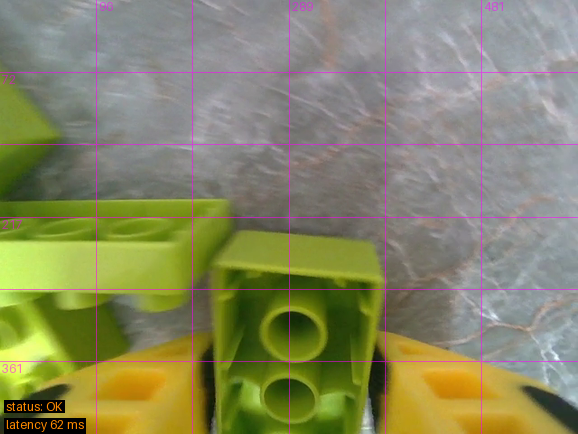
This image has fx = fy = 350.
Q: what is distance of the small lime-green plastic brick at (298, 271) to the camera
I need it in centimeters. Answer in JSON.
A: {"result_cm": 6.8}
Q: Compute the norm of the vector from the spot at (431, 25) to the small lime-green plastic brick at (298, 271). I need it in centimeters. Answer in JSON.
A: {"result_cm": 5.7}
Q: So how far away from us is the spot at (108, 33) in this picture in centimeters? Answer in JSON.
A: {"result_cm": 7.9}
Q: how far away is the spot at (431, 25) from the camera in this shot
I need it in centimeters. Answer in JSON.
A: {"result_cm": 7.2}
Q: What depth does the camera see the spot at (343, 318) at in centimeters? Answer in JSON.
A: {"result_cm": 8.1}
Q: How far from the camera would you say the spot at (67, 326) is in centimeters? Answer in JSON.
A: {"result_cm": 8.6}
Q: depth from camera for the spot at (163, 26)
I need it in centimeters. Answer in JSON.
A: {"result_cm": 7.8}
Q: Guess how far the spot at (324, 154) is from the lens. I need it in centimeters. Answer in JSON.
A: {"result_cm": 8.1}
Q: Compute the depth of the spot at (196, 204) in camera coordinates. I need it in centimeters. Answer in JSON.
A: {"result_cm": 8.2}
